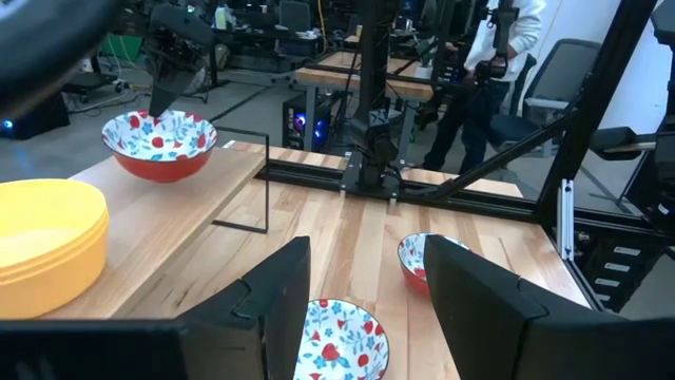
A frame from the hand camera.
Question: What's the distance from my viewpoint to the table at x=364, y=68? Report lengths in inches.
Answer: 23.8 inches

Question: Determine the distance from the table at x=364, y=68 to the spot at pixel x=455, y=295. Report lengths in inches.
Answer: 22.7 inches

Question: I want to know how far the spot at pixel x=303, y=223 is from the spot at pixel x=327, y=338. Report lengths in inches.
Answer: 10.3 inches

